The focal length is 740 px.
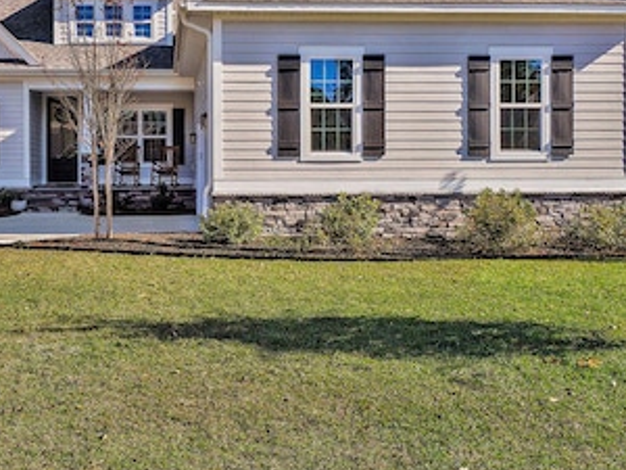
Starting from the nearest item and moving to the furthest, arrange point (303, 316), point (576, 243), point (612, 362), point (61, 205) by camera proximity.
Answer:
point (612, 362), point (303, 316), point (576, 243), point (61, 205)

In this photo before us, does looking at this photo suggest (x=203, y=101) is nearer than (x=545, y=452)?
No

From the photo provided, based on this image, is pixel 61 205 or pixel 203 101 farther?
pixel 61 205

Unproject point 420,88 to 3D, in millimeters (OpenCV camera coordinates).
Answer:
(1774, -2479, 12718)

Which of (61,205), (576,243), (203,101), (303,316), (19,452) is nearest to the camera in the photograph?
(19,452)

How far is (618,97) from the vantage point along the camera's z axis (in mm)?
13366

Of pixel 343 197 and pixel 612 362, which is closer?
pixel 612 362

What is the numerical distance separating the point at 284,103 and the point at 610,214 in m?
5.14

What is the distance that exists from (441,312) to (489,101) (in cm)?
704

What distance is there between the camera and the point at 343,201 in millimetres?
11683

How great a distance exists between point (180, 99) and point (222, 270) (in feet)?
39.5

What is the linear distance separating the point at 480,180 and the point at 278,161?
3.45 m

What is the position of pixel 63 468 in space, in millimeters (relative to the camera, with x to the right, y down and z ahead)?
(-1095, 1021, 3216)

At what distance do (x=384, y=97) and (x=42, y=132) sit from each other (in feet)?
35.4

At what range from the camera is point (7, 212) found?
17.4 metres

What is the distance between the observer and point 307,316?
6.44 metres

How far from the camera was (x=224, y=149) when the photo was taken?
12.1 m

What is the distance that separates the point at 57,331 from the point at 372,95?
8053 mm

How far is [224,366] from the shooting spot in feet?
15.8

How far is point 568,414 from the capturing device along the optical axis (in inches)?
164

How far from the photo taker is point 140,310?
6.54m

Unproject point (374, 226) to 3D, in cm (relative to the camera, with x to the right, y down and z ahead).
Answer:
(93, -15, 1187)

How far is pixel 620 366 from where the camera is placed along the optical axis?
16.9ft
